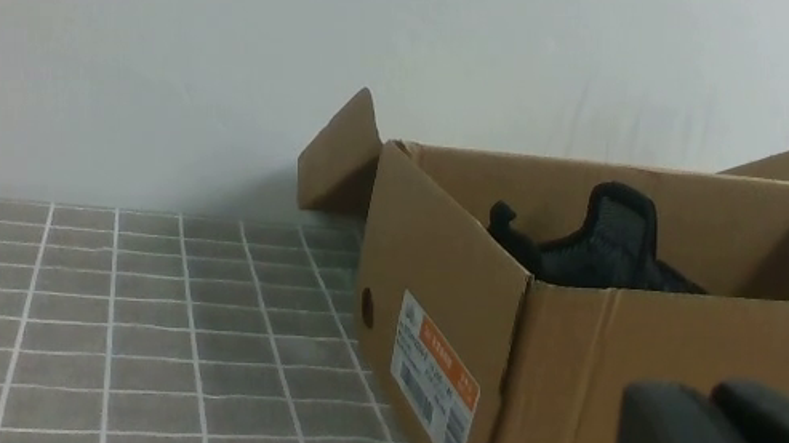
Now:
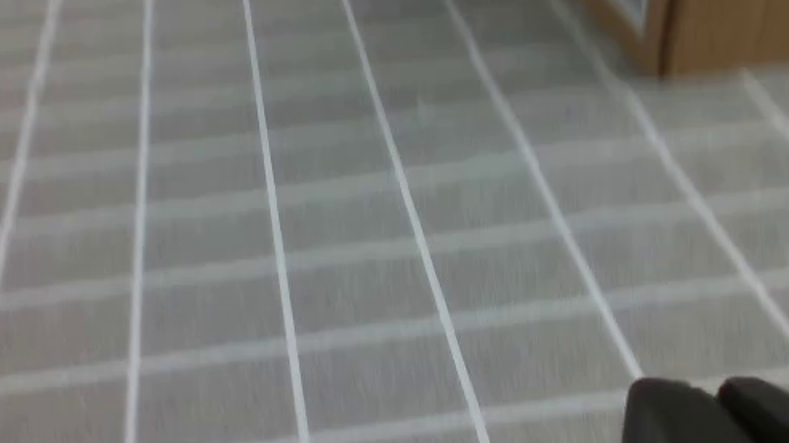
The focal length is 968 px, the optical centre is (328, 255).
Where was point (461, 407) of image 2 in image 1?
out of view
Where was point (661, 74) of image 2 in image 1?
out of view
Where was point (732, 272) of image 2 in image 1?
out of view
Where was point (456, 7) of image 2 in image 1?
[300, 425]
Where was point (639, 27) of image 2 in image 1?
out of view
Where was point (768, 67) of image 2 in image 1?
out of view
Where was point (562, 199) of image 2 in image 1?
out of view
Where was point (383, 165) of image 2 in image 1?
out of view
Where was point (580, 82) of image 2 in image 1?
out of view
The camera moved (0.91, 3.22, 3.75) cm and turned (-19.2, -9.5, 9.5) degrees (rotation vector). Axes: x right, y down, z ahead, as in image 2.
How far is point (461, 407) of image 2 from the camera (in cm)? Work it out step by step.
Match in image 1: out of view, so can't triangulate
Depth ≈ 28.1 cm
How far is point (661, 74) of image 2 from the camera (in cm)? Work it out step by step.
Match in image 1: out of view, so can't triangulate
Depth ≈ 40.3 cm
